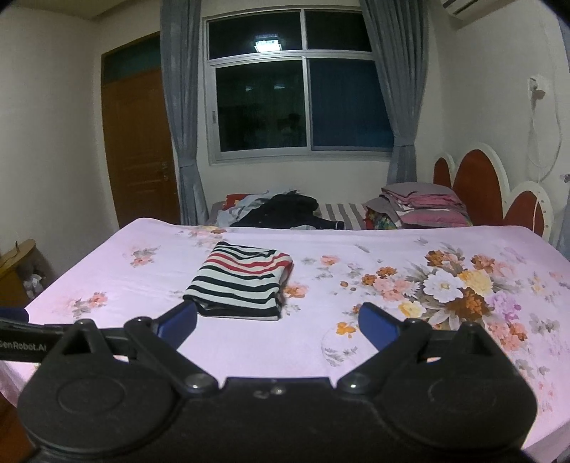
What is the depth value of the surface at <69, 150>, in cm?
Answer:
183 centimetres.
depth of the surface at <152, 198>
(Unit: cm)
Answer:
235 centimetres.
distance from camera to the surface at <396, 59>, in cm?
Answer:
164 centimetres.
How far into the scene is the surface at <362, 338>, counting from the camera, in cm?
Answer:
47 centimetres.
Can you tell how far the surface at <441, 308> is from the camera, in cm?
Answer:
51 centimetres.
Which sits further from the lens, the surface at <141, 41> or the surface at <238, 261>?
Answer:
The surface at <141, 41>.
